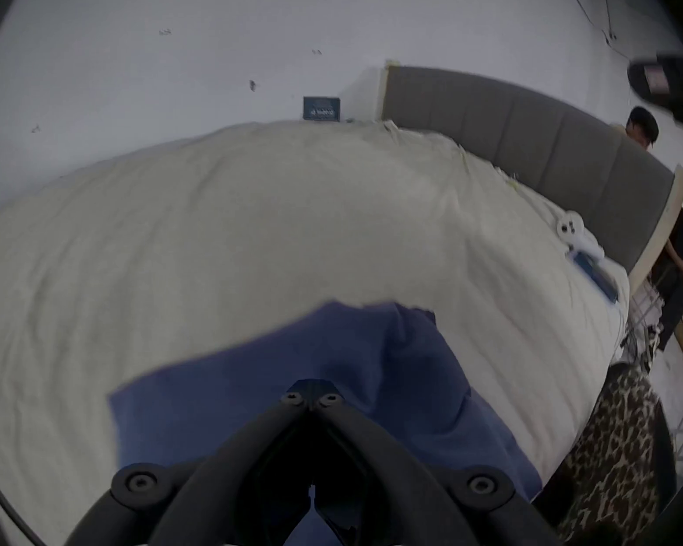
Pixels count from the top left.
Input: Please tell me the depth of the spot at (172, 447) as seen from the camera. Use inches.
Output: 4.1 inches
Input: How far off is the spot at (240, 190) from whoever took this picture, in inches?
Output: 14.2 inches
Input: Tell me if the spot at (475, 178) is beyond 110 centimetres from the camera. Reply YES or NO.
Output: NO
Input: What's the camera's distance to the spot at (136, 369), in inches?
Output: 5.6 inches
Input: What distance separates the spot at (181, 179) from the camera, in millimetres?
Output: 385 millimetres
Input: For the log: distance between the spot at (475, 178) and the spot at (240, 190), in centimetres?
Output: 51.7 centimetres
